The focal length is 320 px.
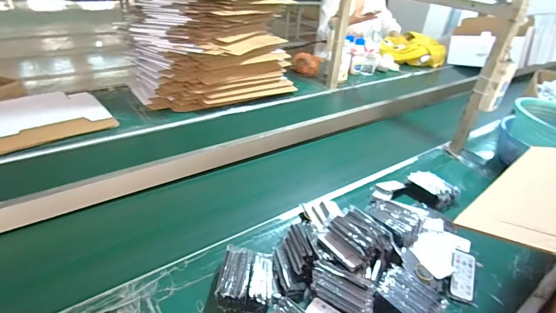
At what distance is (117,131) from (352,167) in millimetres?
708

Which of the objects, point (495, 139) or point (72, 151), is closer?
point (72, 151)

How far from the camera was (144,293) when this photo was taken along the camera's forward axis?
52.7 centimetres

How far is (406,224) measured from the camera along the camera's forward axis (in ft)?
2.073

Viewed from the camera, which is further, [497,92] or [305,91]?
[305,91]

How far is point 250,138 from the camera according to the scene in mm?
861

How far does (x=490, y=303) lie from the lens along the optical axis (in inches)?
22.21

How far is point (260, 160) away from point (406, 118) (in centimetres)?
65.6

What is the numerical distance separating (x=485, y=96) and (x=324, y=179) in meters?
0.508

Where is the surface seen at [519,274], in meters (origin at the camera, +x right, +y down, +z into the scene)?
(0.473, 0.231, 0.623)

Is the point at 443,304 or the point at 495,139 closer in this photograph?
the point at 443,304

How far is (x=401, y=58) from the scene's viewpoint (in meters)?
1.819

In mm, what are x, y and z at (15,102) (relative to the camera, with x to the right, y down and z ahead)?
(-846, -174, 1026)

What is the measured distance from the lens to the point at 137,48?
1.058 meters

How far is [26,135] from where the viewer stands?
0.877 metres

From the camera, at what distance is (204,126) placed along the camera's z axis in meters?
1.041

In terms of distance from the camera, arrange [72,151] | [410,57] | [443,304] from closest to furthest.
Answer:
[443,304]
[72,151]
[410,57]

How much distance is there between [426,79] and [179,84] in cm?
137.5

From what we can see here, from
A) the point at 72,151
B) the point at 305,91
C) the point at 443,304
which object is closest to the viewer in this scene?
the point at 443,304

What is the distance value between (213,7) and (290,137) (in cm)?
46.3

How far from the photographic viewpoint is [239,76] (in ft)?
3.776

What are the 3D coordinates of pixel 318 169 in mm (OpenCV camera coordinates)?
(114, 36, 886)

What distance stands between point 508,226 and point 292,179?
18.67 inches
